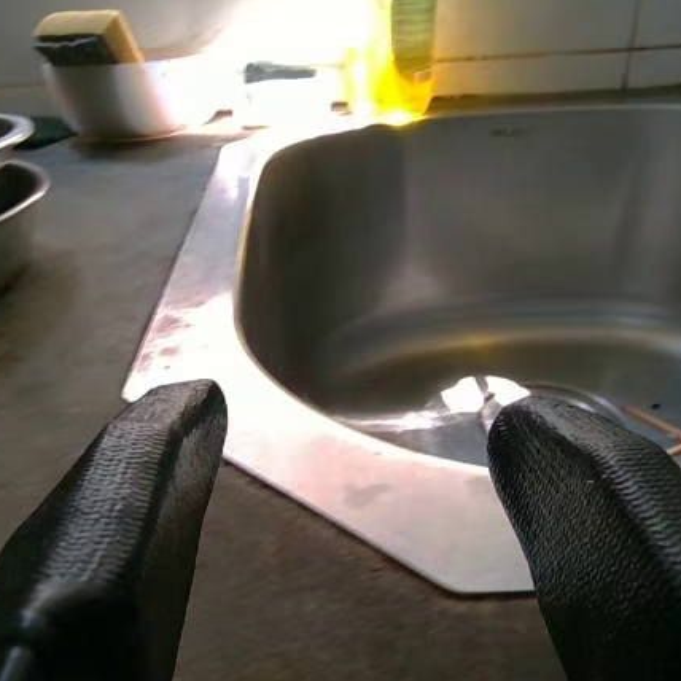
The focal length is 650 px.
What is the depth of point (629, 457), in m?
0.07
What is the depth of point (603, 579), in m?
0.07
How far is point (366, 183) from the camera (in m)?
0.52
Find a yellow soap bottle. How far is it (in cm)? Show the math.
Pixel: (390, 86)
Edge pixels: (359, 45), (434, 47)
Apparent span = sqrt((434 - 359)^2 + (47 - 45)^2) = 75 px
Physical span ≈ 5.7 cm
Depth = focal length * physical span / apparent span = 650 * 5.7 / 75 = 49.4 cm
